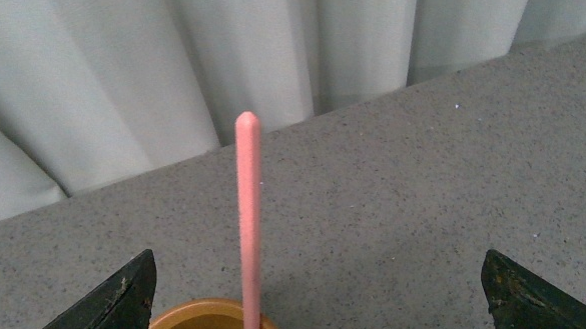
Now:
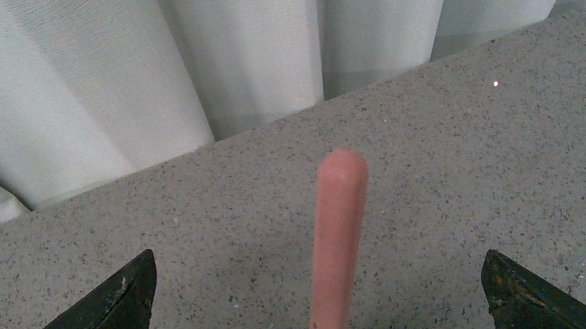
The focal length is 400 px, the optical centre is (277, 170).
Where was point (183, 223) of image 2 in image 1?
[190, 210]
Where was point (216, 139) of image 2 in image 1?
[222, 145]
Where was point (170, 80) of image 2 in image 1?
[185, 95]
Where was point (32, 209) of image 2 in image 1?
[70, 196]
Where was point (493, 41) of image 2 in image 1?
[458, 72]
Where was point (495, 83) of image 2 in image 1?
[456, 106]
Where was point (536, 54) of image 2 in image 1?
[493, 83]
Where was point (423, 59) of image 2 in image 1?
[398, 85]
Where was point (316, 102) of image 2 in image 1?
[305, 118]
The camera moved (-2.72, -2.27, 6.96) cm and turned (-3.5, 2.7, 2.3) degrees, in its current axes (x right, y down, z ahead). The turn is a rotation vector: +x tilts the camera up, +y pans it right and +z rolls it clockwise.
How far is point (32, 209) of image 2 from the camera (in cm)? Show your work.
In image 1: (70, 196)
Lens distortion: small
Without the rotation = (70, 196) rotated by (3.5, -2.7, -2.3) degrees = (47, 181)
Parallax in y = 181 - 209 = -28 px
Pixels from centre = 181 - 170 = 11 px
Depth = (focal length · move down - pixels from centre · move ahead) / parallax = (400 · (-2.27) - 11 · 6.96) / (-28) = (-908 - 76.56) / (-28) = -984.56 / (-28) = 35.2 cm
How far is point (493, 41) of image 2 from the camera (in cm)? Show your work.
In image 1: (458, 72)
Lens distortion: small
Without the rotation = (458, 72) rotated by (3.5, -2.7, -2.3) degrees = (434, 41)
Parallax in x = 434 - 493 = -59 px
Pixels from centre = 434 - 277 = 157 px
Depth = (focal length · move right - pixels from centre · move ahead) / parallax = (400 · (-2.72) - 157 · 6.96) / (-59) = (-1088 - 1092.72) / (-59) = -2180.72 / (-59) = 37.0 cm
